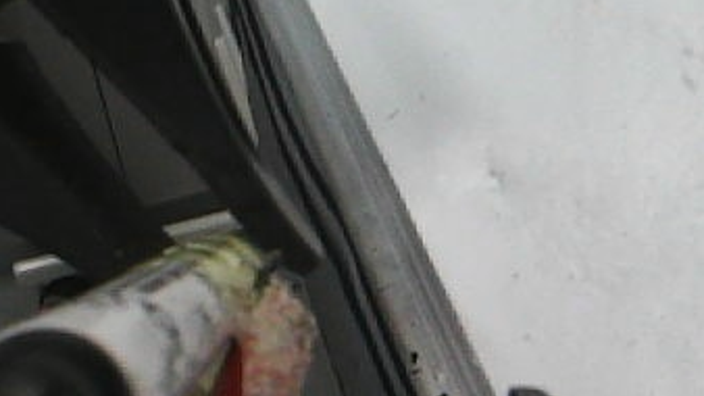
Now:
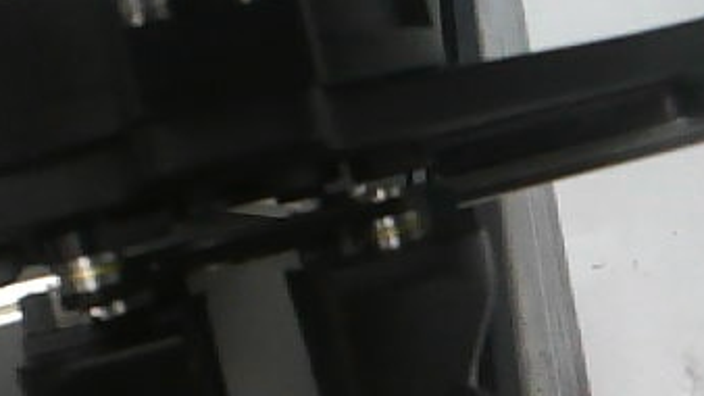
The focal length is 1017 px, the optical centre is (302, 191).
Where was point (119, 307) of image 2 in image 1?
moved
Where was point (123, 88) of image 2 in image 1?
moved
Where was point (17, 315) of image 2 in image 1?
moved
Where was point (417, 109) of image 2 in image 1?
moved
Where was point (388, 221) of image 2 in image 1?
moved
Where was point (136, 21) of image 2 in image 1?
moved
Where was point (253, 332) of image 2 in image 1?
moved
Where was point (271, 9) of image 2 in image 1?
moved
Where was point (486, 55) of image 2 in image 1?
out of view
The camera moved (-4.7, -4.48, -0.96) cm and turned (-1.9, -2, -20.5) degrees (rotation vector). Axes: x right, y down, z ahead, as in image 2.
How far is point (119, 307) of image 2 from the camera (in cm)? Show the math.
Match in image 1: it moved, so can't triangulate
Depth by eye ≈ 11.8 cm
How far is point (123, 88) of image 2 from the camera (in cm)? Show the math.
Match in image 1: it moved, so can't triangulate
Depth by eye ≈ 11.1 cm
